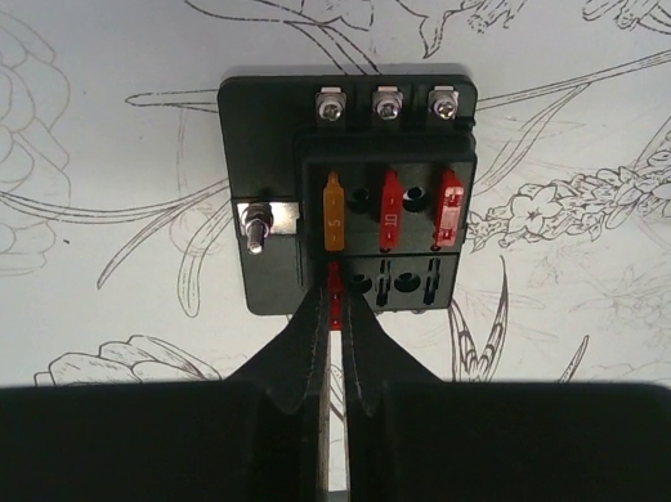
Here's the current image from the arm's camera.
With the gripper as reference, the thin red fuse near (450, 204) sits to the right.
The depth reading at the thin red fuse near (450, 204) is thirteen centimetres.
